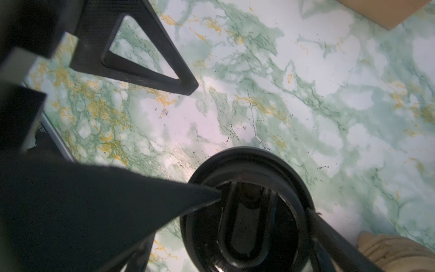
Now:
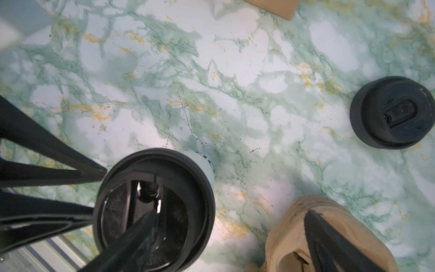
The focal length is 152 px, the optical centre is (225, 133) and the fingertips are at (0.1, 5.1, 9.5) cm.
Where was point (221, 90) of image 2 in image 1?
[295, 95]
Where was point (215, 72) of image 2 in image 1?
[292, 75]
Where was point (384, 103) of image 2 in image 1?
out of view
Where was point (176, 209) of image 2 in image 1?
[282, 224]
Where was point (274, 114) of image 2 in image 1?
[352, 133]
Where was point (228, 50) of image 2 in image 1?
[311, 53]
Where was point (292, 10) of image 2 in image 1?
[398, 21]
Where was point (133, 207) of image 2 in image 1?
[234, 211]
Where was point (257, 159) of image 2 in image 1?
[323, 178]
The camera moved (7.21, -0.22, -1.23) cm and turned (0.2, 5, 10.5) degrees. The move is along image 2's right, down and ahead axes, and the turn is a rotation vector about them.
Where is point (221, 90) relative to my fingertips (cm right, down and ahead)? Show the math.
Same point in image 1: (295, 95)
Lens distortion: small
Without the rotation = (295, 95) rotated by (-0.2, -5, -10.5) degrees = (272, 86)
Shift in x = 272 - 221 = 51 px
Pixels from centre = 272 - 225 = 47 px
Depth = (focal length * move right - pixels from centre * move ahead) / shift = (152 * 7.21 - 47 * (-1.23)) / 51 = (1095.92 - (-57.81)) / 51 = 1153.73 / 51 = 22.6 cm
Right of the camera: about -0.7 cm
Down from the camera: about -5.9 cm
From the fingertips = (right, down, depth) - fingertips = (-0.7, -5.9, 22.6) - (0.1, 5.1, 9.5) = (-0.8, -11.0, 13.1) cm
Between the fingers? no
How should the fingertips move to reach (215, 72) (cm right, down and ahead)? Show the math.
Same point in image 1: (292, 75)
Lens distortion: small
Without the rotation = (292, 75) rotated by (-0.2, -5, -10.5) degrees = (266, 68)
Shift in x = 266 - 215 = 51 px
Pixels from centre = 266 - 225 = 41 px
Depth = (focal length * move right - pixels from centre * move ahead) / shift = (152 * 7.21 - 41 * (-1.23)) / 51 = (1095.92 - (-50.43)) / 51 = 1146.35 / 51 = 22.5 cm
Right of the camera: about -1.6 cm
Down from the camera: about -8.4 cm
From the fingertips = (right, down, depth) - fingertips = (-1.6, -8.4, 22.5) - (0.1, 5.1, 9.5) = (-1.7, -13.5, 13.0) cm
Between the fingers? no
